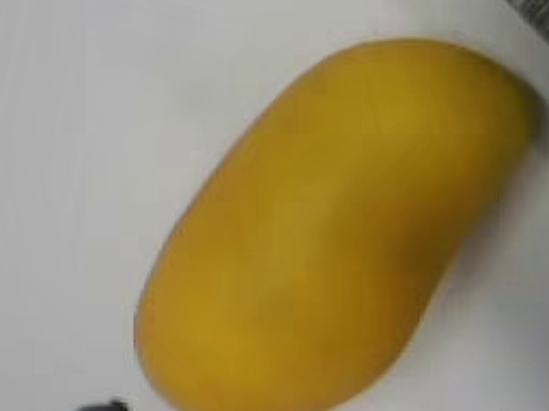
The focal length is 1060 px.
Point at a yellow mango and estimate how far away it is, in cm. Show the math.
Position in the image: (298, 274)
Edge pixels: (219, 163), (432, 295)
Apparent span = √((432 − 219)² + (295 − 163)²) = 251 px
Physical span ≈ 6.2 cm
Distance = focal length × physical span / apparent span = 1060 × 6.2 / 251 = 26.2 cm
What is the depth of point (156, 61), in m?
0.301
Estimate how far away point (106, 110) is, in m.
0.304
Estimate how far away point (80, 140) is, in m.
0.306
